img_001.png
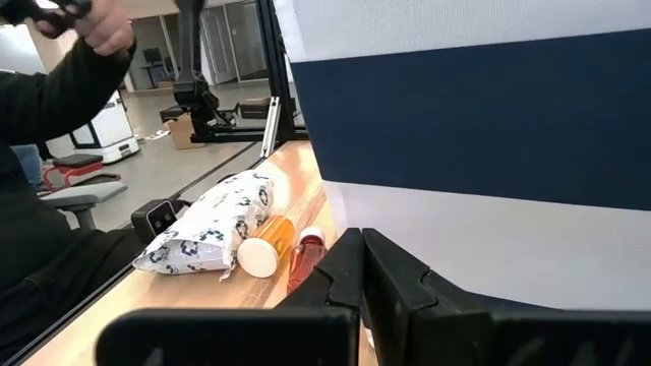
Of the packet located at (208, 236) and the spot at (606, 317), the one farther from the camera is the packet located at (208, 236).
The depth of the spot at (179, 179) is 293.1 cm.
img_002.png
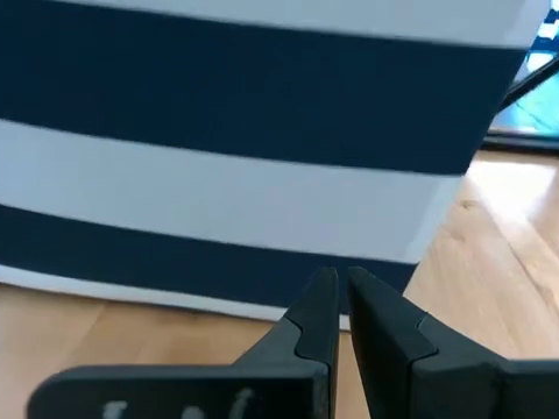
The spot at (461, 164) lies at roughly 17.5 cm from the camera.
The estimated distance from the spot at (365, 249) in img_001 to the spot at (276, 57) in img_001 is 70.2 cm.
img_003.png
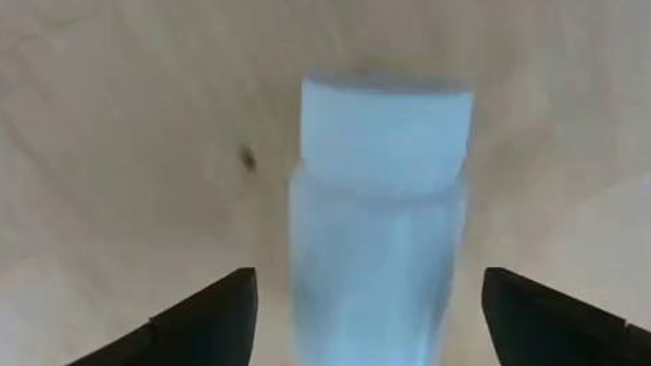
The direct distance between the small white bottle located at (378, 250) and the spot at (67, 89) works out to 8.1 cm.
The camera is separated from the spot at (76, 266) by 11.9 cm.
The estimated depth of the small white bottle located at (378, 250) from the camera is 9.7 cm.
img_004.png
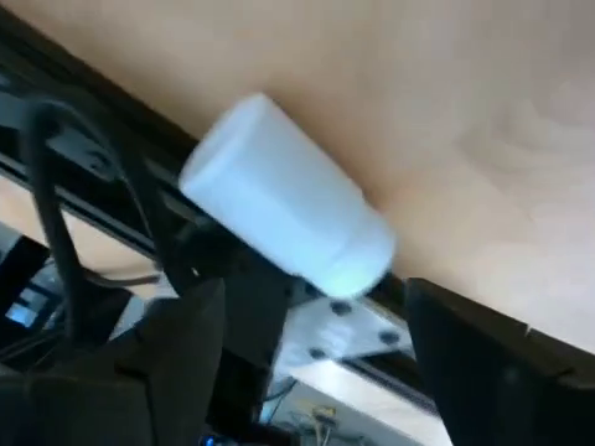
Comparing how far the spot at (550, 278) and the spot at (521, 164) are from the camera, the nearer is the spot at (521, 164).
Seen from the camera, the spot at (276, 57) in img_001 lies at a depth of 71.4 cm.
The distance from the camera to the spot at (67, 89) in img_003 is 10.4 cm.
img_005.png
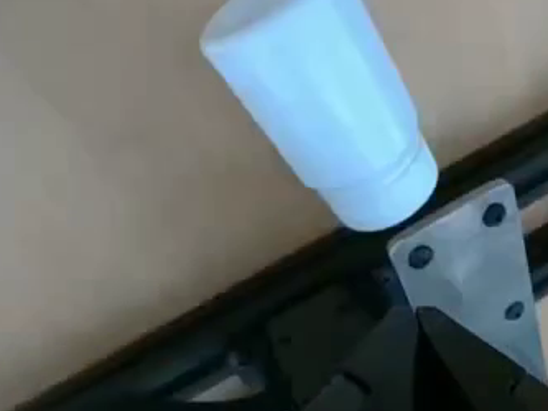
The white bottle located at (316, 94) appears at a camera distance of 13.6 cm.
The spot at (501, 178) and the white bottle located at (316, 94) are 8.4 cm apart.
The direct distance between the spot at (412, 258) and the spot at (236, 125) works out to 7.3 cm.
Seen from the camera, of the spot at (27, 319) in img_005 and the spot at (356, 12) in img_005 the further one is the spot at (27, 319) in img_005.
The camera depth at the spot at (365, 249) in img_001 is 8.8 cm.
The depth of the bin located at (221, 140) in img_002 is 18.4 cm.
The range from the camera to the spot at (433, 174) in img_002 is 18.1 cm.
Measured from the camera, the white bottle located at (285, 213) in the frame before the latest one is 12.5 cm away.
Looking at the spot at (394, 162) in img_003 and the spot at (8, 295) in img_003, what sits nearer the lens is the spot at (394, 162) in img_003.
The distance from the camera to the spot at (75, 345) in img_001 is 29.8 cm.
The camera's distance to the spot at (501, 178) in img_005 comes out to 18.0 cm.
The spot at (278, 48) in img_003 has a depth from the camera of 10.9 cm.
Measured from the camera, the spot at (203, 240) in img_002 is 23.4 cm away.
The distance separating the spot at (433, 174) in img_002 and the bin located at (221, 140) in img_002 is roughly 10.5 cm.
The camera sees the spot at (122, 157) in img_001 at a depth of 354.4 cm.
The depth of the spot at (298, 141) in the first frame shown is 78.1 cm.
